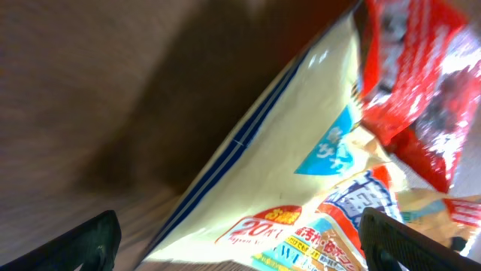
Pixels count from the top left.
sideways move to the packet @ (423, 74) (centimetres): right 11.5
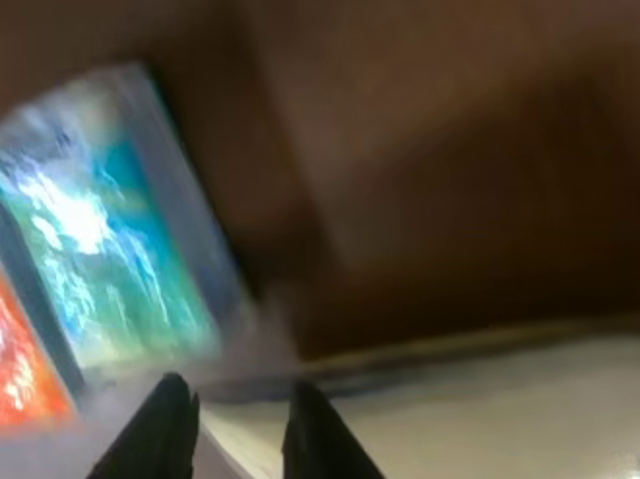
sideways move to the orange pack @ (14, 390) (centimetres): left 7.1
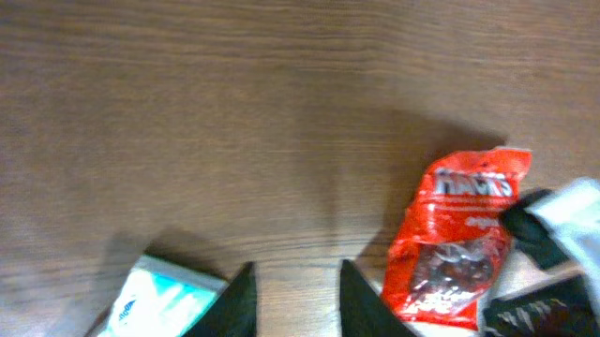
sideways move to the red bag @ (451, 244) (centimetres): right 11.8
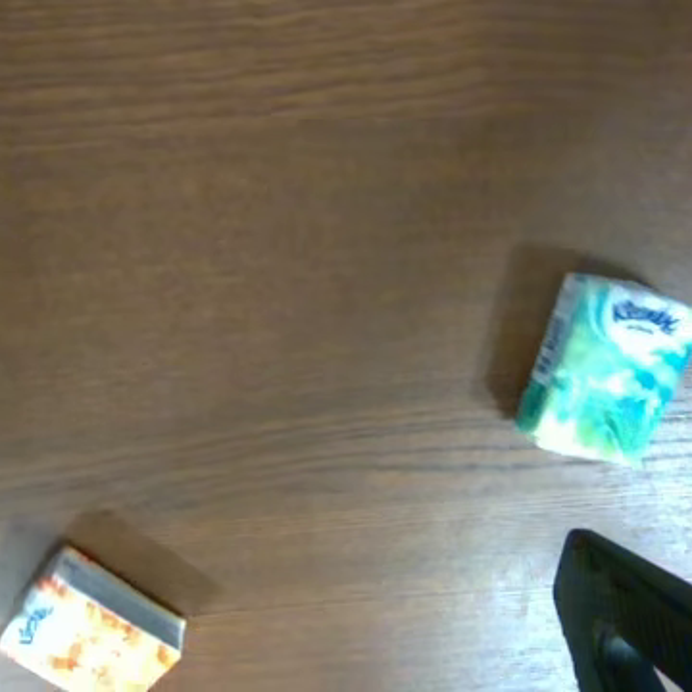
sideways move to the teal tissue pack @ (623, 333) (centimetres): right 15.1
